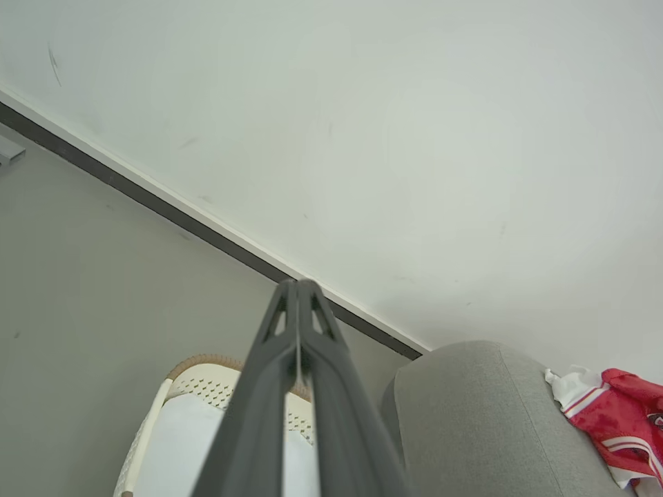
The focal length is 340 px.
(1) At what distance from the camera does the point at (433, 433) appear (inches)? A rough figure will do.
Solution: Around 23 in
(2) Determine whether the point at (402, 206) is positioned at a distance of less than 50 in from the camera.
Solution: Yes
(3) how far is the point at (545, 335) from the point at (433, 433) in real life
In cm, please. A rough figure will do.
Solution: Around 58 cm
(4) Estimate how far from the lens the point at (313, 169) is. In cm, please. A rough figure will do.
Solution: Around 68 cm
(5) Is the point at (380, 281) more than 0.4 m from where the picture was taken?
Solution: Yes
